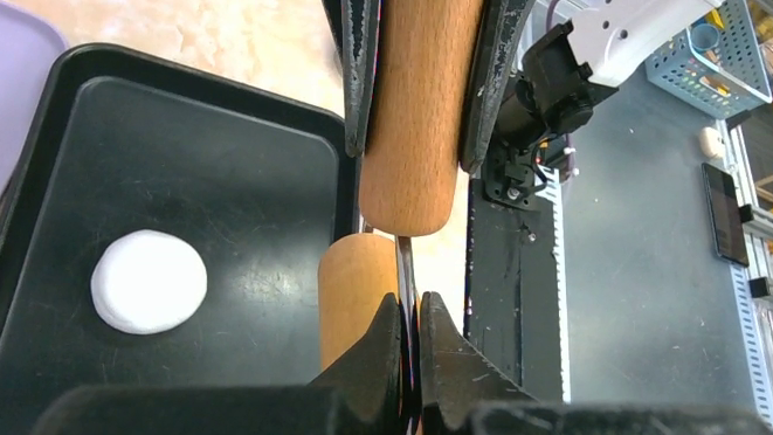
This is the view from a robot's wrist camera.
Width-wise, the dough at (149, 282) comes in at 0.068 m.
For the black tray at (204, 133) versus the thin metal rod at (404, 264), closer to the camera is the thin metal rod.
